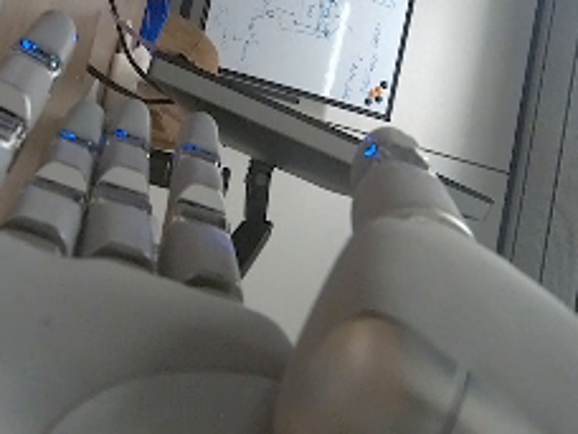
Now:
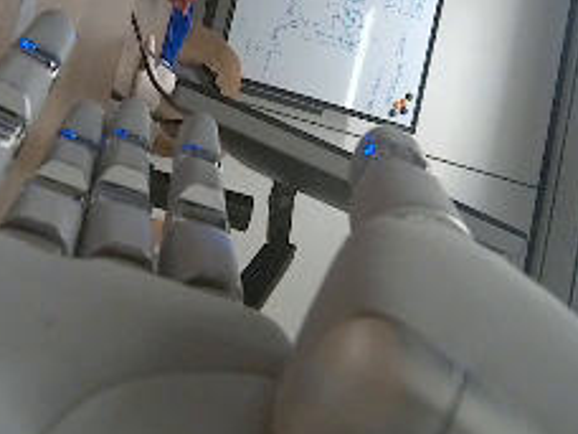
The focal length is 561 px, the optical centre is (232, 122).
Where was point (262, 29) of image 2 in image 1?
[239, 19]
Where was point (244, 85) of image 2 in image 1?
[222, 74]
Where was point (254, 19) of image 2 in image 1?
[231, 9]
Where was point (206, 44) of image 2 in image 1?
[183, 34]
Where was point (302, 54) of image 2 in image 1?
[280, 44]
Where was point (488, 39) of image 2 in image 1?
[460, 28]
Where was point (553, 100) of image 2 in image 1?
[523, 88]
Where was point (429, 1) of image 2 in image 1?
out of view
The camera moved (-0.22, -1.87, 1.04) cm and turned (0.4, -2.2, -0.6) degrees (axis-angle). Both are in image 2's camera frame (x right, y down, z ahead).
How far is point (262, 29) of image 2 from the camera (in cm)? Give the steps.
Same point in image 1: (239, 19)
Lens distortion: small, but non-square pixels can throw off triangulation
Depth ≈ 206.5 cm
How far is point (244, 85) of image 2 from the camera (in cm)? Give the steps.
Same point in image 1: (222, 74)
Lens distortion: small
With the camera's turn undone = (222, 74) rotated by (-0.4, 2.2, 0.6) degrees = (244, 78)
Parallax in y = 78 − 85 = -7 px, too small to triangulate
Depth ≈ 206.4 cm
